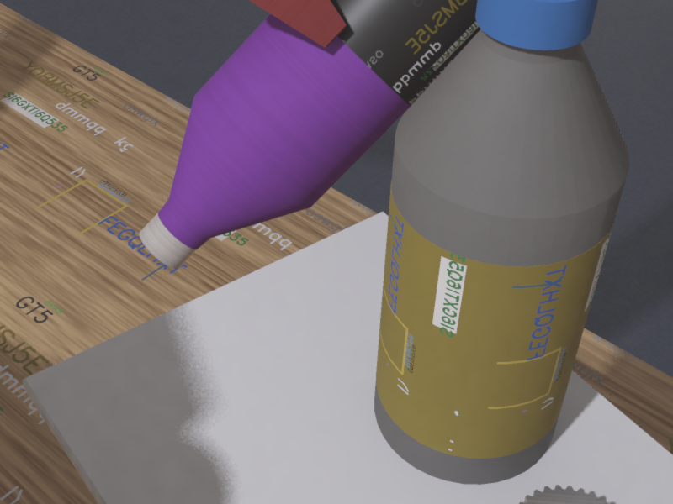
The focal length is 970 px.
For this image, determine the depth of the bottle seen at (299, 115). Reply in plain English.
That's 48.5 cm.
Range to the spot at pixel (40, 438)? Reply in plain English.
The camera is 68.3 cm from the spot at pixel (40, 438).
Tell me the distance between the camera and the spot at pixel (458, 224). Reply in plain English.
26.2 cm or so.
Is the spot at pixel (443, 40) further back in the scene than the spot at pixel (580, 431)? True or false?
True.
I'm wondering how far the spot at pixel (458, 224) is from the bottle seen at (299, 115). Reply in plain English.
23.7 cm or so.
